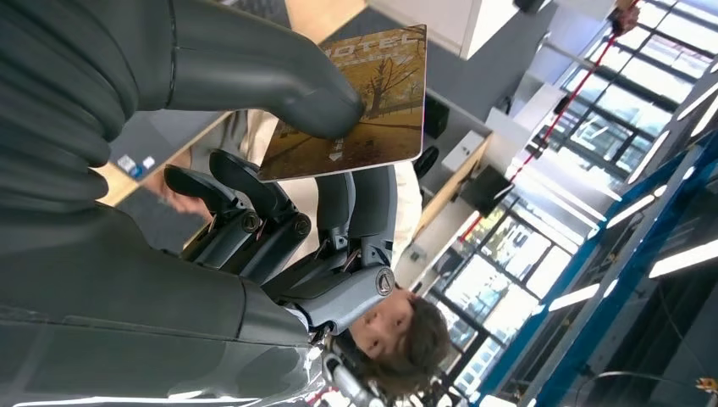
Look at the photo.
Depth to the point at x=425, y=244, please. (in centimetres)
319.5 cm.

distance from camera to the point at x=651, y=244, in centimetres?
355.8 cm.

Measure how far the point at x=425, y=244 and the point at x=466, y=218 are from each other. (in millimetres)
422 mm.

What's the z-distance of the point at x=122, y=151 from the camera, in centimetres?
54.0 cm.

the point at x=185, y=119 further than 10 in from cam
Yes.

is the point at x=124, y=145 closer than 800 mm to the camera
Yes.

